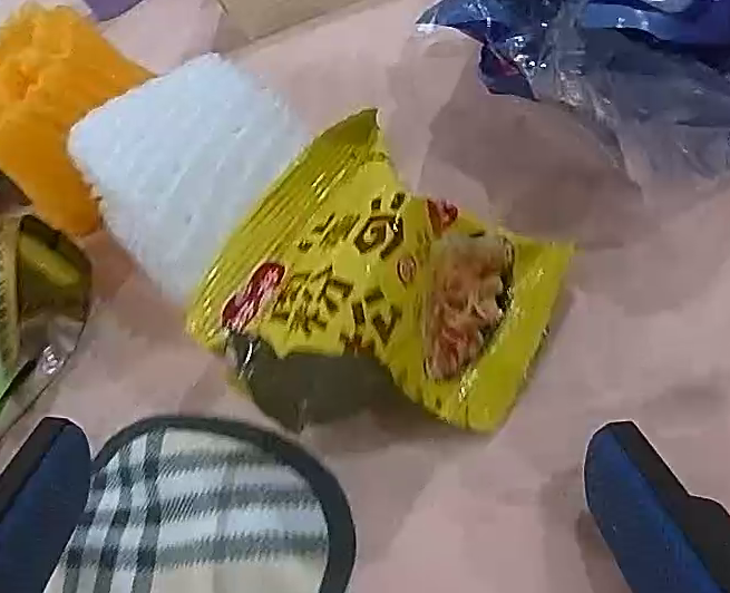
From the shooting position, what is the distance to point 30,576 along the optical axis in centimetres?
8.6

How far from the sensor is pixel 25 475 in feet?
0.302

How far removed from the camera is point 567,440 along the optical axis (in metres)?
0.121

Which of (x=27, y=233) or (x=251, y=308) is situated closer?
(x=251, y=308)

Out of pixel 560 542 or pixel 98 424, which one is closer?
pixel 560 542

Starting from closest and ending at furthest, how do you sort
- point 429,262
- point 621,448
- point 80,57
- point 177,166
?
point 621,448
point 429,262
point 177,166
point 80,57

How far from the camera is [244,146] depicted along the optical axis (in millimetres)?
158

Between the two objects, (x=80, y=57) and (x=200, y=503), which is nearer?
(x=200, y=503)

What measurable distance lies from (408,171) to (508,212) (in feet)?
0.109

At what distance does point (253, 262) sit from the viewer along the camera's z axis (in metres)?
0.134

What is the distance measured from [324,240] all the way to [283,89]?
121 mm

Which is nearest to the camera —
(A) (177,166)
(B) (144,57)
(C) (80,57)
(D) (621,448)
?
(D) (621,448)

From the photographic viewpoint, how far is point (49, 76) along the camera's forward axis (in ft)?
0.611

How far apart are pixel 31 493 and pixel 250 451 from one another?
0.209ft

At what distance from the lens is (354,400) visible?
138mm

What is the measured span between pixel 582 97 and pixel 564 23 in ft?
0.055

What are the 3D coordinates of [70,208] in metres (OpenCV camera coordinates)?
(-0.100, -0.029, 0.217)

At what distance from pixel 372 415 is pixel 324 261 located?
4.0 centimetres

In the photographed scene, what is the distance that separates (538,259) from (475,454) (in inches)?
1.66

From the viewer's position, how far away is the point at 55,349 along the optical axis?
197mm

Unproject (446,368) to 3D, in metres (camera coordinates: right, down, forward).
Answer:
(0.016, 0.014, 0.131)

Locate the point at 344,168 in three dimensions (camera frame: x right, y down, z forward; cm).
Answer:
(-0.4, -2.6, 13.9)

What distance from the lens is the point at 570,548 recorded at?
11.0 centimetres
